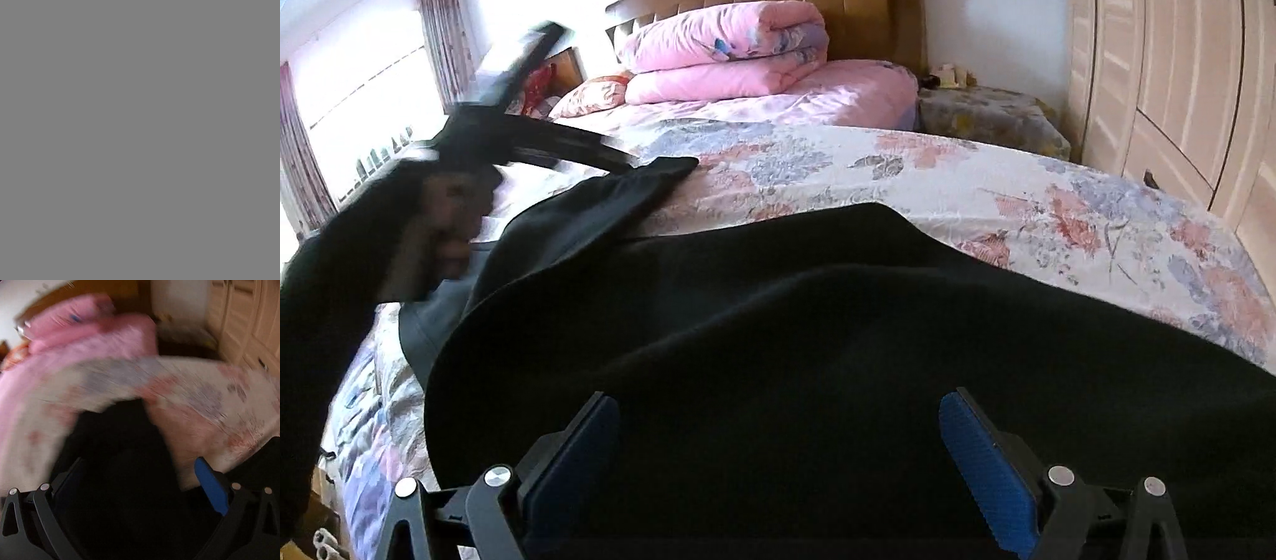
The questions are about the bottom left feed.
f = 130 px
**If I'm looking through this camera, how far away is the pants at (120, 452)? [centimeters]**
17.3

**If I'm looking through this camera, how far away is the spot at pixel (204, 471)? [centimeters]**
9.3

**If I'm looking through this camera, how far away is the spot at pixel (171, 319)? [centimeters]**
110.5

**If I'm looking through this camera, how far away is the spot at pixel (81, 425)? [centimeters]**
20.7

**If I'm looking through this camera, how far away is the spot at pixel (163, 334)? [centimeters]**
96.9

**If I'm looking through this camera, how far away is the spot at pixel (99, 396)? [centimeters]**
24.5

